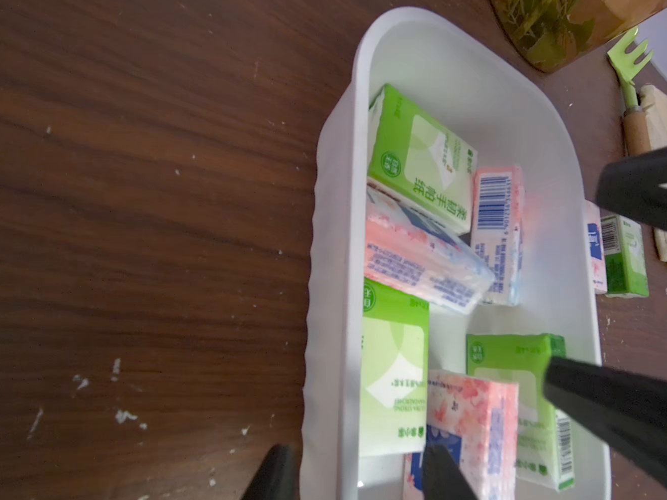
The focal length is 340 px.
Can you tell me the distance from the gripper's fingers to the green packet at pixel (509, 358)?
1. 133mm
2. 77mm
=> 1
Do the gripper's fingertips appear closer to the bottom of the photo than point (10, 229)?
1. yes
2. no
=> 1
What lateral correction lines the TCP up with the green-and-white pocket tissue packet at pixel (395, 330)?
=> Right: 13mm.
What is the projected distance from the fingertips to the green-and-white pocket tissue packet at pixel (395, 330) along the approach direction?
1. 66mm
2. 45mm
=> 1
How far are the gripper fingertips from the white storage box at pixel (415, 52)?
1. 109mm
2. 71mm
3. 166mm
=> 3
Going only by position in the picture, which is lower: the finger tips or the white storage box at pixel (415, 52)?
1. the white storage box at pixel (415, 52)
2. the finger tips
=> 2
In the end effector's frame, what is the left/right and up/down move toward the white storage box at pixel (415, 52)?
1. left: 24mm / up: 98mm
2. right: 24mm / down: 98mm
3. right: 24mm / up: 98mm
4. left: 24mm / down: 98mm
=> 3
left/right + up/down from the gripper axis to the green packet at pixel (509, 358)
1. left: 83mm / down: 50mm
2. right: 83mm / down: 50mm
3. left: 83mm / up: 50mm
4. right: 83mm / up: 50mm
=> 2
